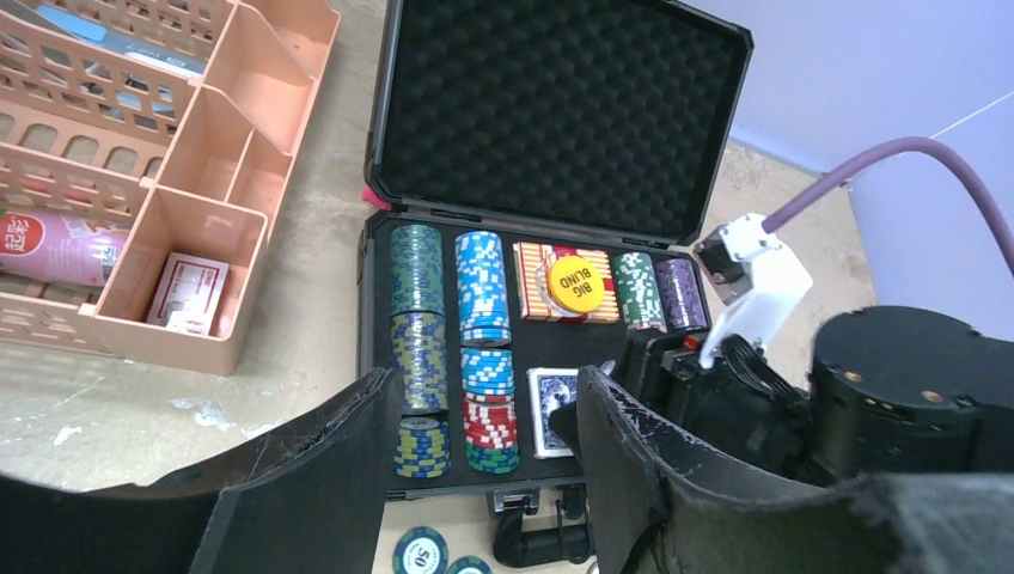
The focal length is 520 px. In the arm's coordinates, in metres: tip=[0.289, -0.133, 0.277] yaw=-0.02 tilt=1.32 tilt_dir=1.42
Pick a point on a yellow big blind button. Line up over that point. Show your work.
Yellow big blind button: at (575, 280)
Spot straight below the gripper: (340, 475)
Error right in the image ≈ 0.150 m
Error up in the image ≈ 0.149 m
Image right, in the arm's axes = (cos(yaw), sin(yaw)) = (cos(-0.02), sin(-0.02)) = (1.000, -0.020)
Image up, in the arm's axes = (-sin(yaw), cos(yaw)) = (0.020, 1.000)
Move = error right × image right + error up × image up = 0.150 × (1.000, -0.020) + 0.149 × (0.020, 1.000) = (0.153, 0.146) m
Target = tip + move = (0.289, -0.133) + (0.153, 0.146) = (0.442, 0.013) m
Distance to move = √(0.153² + 0.146²) = 0.211 m
Lined up already (within 0.02 m)? 0.211 ≥ 0.02, so no
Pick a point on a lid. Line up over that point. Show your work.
Lid: at (554, 107)
Spot straight below the gripper: (340, 475)
Error right in the image ≈ 0.118 m
Error up in the image ≈ 0.295 m
Image right, in the arm's axes = (cos(yaw), sin(yaw)) = (cos(-0.02), sin(-0.02)) = (1.000, -0.020)
Image up, in the arm's axes = (-sin(yaw), cos(yaw)) = (0.020, 1.000)
Move = error right × image right + error up × image up = 0.118 × (1.000, -0.020) + 0.295 × (0.020, 1.000) = (0.124, 0.293) m
Target = tip + move = (0.289, -0.133) + (0.124, 0.293) = (0.413, 0.160) m
Distance to move = √(0.124² + 0.293²) = 0.318 m
Lined up already (within 0.02 m)? 0.318 ≥ 0.02, so no
